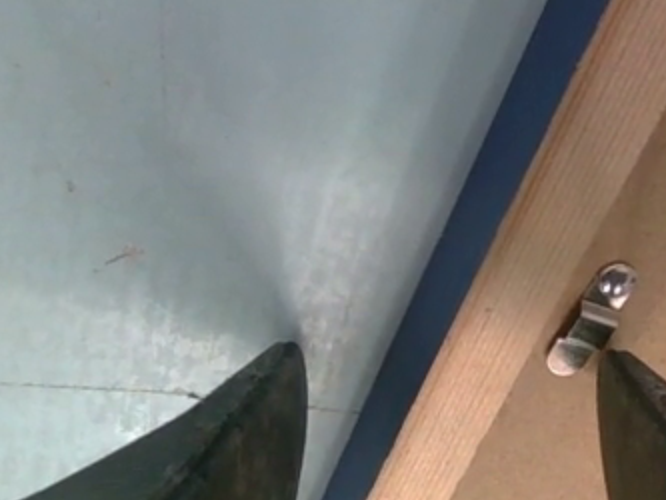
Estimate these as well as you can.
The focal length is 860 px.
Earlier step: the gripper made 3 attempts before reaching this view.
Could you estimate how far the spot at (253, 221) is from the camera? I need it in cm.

13.8

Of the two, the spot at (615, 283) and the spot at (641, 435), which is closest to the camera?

spot at (641, 435)

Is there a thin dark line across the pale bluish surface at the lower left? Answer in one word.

Yes

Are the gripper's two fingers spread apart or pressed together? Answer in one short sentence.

The gripper's two fingers are spread apart.

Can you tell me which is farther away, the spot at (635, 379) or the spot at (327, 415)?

spot at (327, 415)

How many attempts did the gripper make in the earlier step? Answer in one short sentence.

The gripper made 3 attempts.

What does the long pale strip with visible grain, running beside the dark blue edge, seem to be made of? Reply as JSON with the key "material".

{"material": "wood"}

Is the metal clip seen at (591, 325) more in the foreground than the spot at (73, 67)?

no

